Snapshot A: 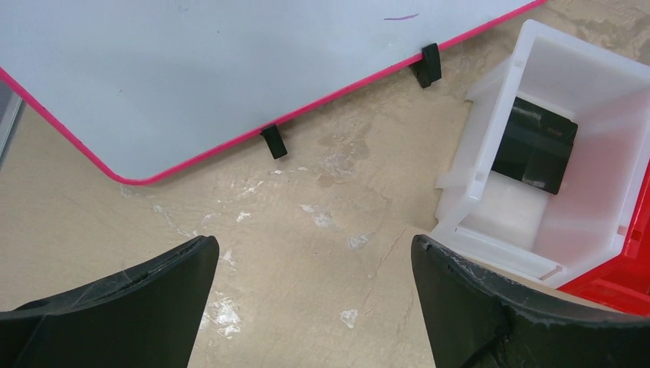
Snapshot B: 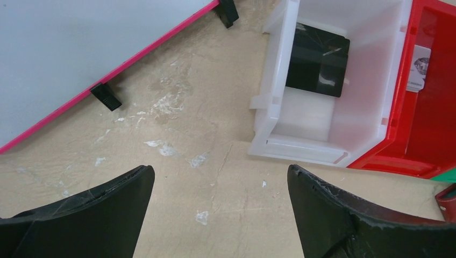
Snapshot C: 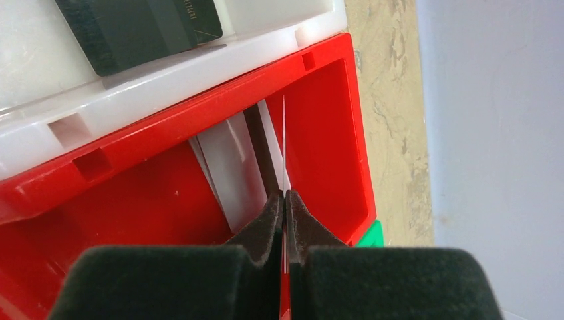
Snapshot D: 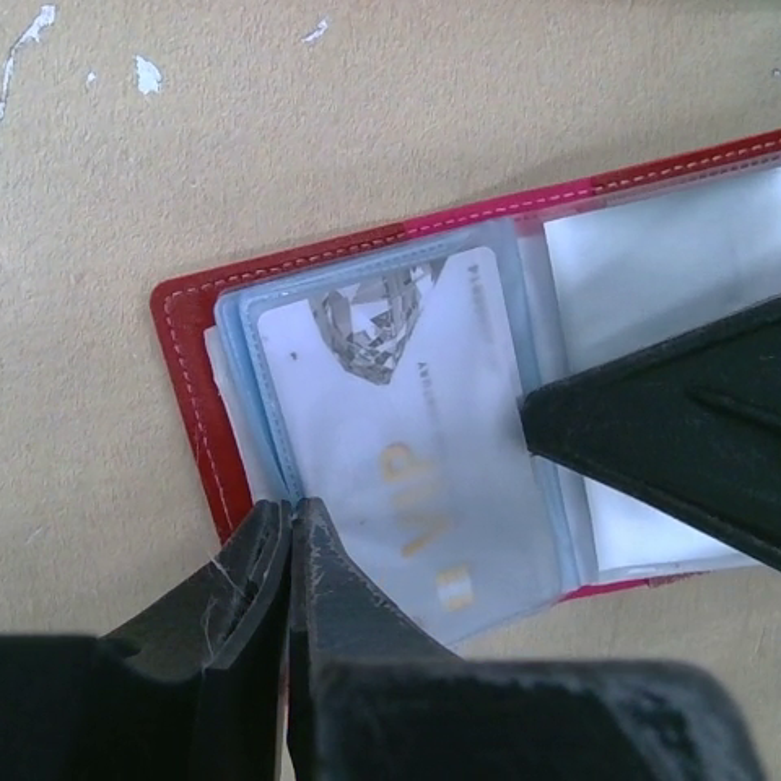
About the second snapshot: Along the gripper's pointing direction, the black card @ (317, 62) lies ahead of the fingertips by 162 mm.
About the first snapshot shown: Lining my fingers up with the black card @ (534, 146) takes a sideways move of 198 mm right.
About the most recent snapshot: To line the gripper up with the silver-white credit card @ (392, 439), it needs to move 22 mm right.
